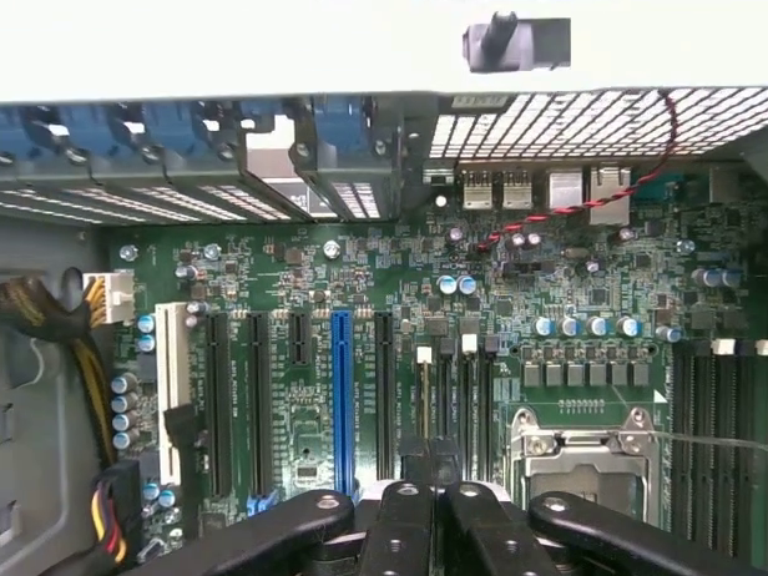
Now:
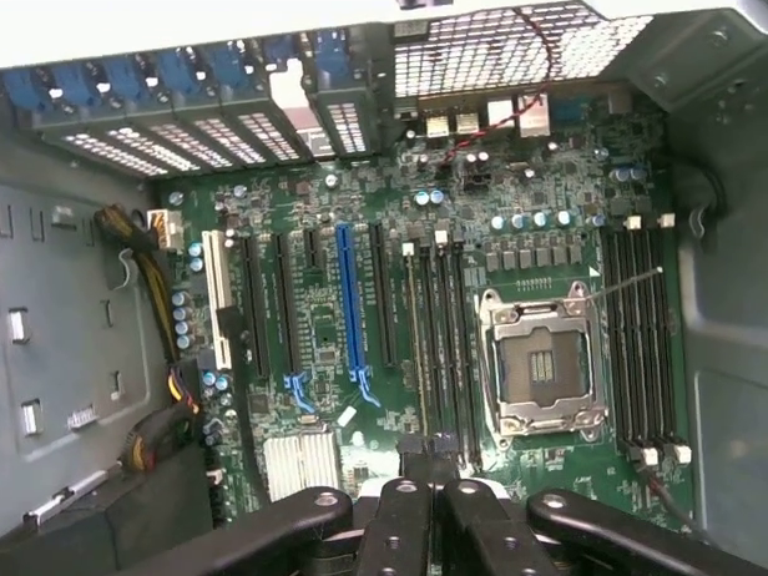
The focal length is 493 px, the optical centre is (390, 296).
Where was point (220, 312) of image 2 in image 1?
[169, 413]
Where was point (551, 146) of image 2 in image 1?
[624, 234]
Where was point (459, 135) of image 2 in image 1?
[505, 210]
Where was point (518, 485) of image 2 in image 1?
out of view
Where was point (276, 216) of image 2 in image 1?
[256, 287]
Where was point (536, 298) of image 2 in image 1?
[583, 424]
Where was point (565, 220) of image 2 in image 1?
[631, 330]
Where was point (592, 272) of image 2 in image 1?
[658, 397]
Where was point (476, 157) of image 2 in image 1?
[525, 239]
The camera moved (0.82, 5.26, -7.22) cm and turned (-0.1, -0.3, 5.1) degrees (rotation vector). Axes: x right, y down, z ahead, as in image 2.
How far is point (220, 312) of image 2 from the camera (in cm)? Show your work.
In image 1: (169, 413)
Lens distortion: small
Without the rotation = (169, 413) rotated by (0.1, 0.3, -5.1) degrees = (183, 431)
Parallax in y = 431 - 312 = 119 px
Pixels from centre = 431 - 296 = 135 px
Depth = (focal length * move down - pixels from centre * move ahead) / parallax = (493 * 5.26 - 135 * (-7.22)) / 119 = (2593.18 - (-974.7)) / 119 = 3567.88 / 119 = 30.0 cm
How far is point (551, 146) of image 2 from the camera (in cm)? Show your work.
In image 1: (624, 234)
Lens distortion: small
Without the rotation = (624, 234) rotated by (0.1, 0.3, -5.1) degrees = (621, 212)
Parallax in x = 621 - 551 = 70 px
Pixels from centre = 621 - 390 = 231 px
Depth = (focal length * move right - pixels from centre * move ahead) / parallax = (493 * 0.82 - 231 * (-7.22)) / 70 = (404.26 - (-1667.82)) / 70 = 2072.08 / 70 = 29.6 cm
